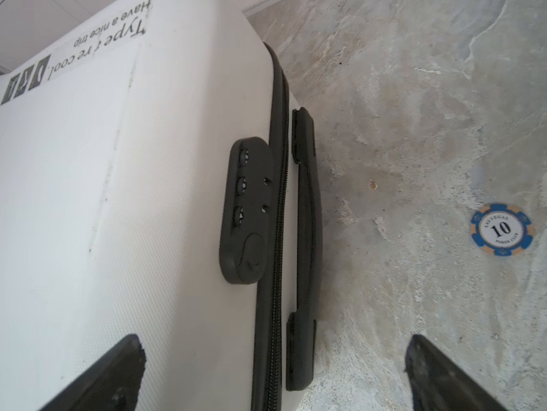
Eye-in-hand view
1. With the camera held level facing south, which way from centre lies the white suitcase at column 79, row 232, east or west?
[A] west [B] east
B
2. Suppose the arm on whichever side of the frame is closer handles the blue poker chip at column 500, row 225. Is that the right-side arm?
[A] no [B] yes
B
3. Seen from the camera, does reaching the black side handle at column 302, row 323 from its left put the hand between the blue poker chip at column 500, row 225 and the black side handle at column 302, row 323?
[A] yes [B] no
B
